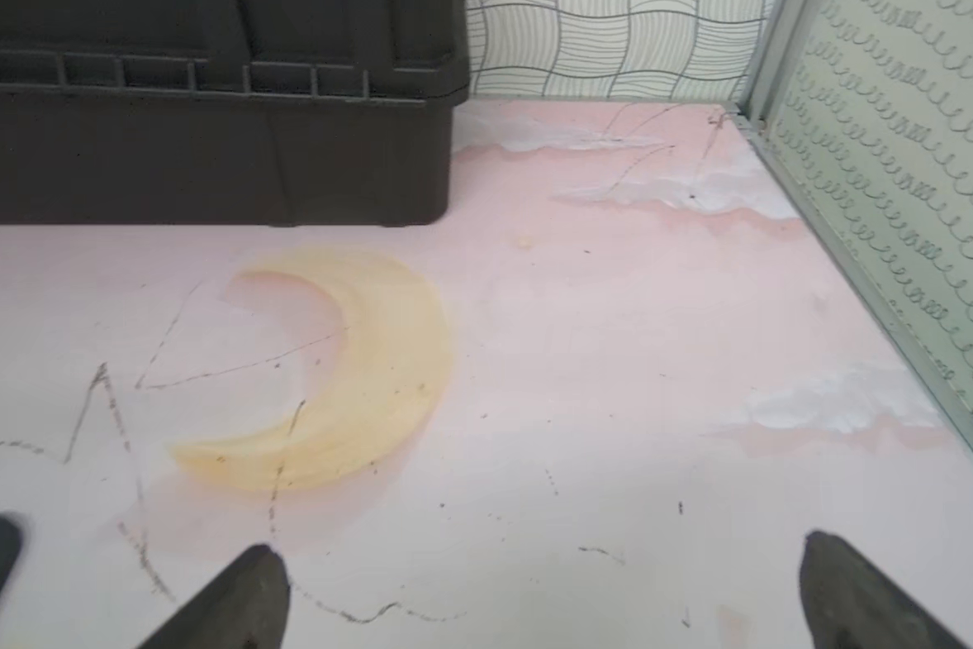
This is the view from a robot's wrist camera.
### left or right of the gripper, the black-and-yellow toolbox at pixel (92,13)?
Left

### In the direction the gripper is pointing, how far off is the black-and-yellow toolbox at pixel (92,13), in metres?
0.218 m

